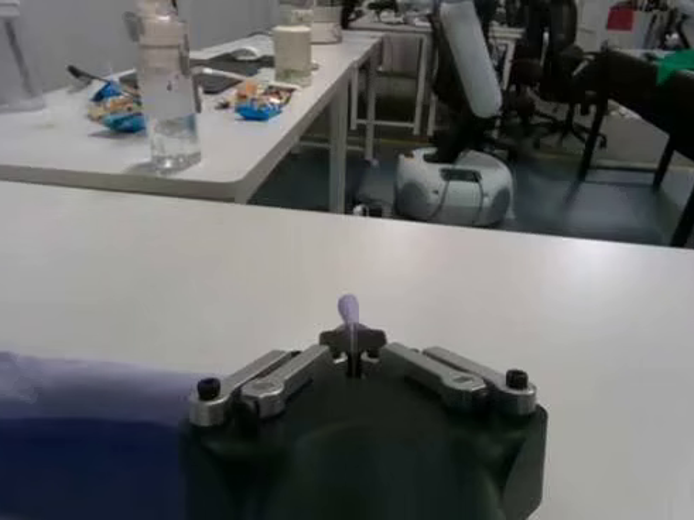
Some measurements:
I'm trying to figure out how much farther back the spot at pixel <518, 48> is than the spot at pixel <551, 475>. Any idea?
324.2 cm

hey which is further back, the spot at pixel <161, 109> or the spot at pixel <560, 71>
The spot at pixel <560, 71>

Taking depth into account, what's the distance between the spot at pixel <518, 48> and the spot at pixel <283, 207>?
233.8 cm

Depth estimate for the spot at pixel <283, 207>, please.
250.0 cm

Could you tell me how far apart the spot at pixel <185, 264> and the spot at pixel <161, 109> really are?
28.5 cm

